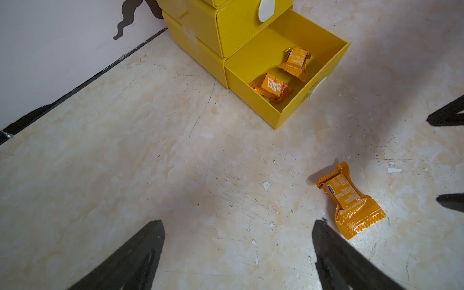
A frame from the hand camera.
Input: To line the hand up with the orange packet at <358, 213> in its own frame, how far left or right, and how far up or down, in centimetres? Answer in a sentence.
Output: To center the orange packet at <358, 213> on the tool axis, the gripper moves 17.6 cm right and 10.3 cm down.
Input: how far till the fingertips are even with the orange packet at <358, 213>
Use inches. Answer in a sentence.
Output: Along the gripper's pointing direction, the orange packet at <358, 213> lies ahead of the fingertips by 3.8 in.
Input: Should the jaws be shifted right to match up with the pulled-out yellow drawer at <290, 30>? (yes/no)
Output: Yes
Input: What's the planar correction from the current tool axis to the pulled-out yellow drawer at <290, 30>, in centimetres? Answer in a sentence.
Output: The sideways and vertical offset from the gripper's axis to the pulled-out yellow drawer at <290, 30> is 12.4 cm right and 12.5 cm up.
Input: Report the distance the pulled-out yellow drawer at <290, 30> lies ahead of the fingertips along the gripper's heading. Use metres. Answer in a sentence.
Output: For the fingertips to be even with the pulled-out yellow drawer at <290, 30>, the arm must advance 0.352 m.
